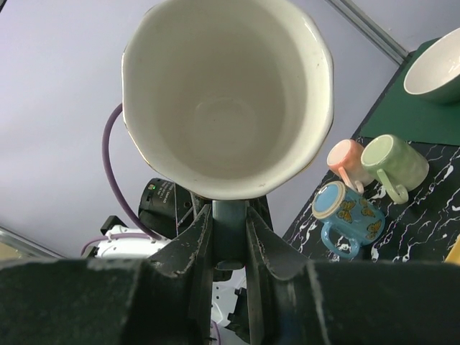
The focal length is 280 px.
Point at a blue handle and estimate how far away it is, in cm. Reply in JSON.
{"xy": [326, 228], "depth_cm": 52.1}
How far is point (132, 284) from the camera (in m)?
0.032
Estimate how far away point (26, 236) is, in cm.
75.8
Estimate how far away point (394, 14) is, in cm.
71.8
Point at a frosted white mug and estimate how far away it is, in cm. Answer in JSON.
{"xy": [227, 79], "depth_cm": 13.4}
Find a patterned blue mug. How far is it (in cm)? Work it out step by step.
Pixel: (346, 213)
Endpoints: (315, 198), (370, 242)
Span in the image = sqrt((370 - 315)^2 + (242 - 198)^2) = 70 px
True span: about 13.1 cm
Distance = focal length * true span / span in the image = 280 * 13.1 / 70 = 52.4 cm
